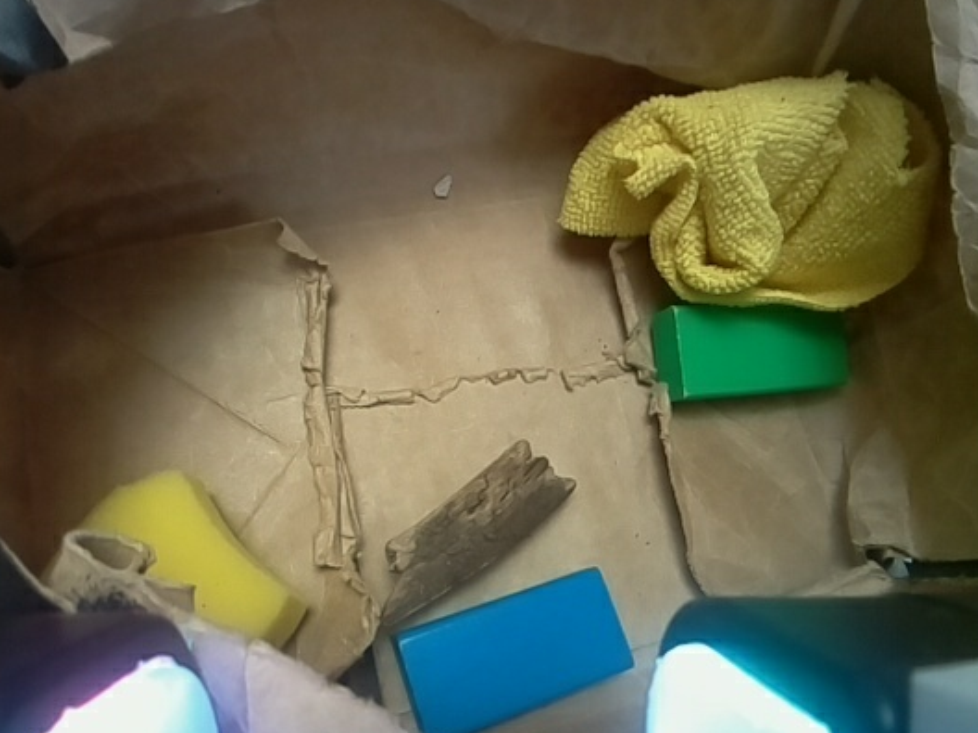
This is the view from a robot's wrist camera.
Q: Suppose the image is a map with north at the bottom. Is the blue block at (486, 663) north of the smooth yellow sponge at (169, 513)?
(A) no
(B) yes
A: B
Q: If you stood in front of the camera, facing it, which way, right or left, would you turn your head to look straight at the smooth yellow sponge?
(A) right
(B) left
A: A
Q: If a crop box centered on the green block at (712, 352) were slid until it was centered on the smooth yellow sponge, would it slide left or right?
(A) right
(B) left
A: B
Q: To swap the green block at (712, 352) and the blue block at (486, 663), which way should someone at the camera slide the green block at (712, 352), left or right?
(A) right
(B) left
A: B
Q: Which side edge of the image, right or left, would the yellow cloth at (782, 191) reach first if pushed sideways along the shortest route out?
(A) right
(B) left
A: A
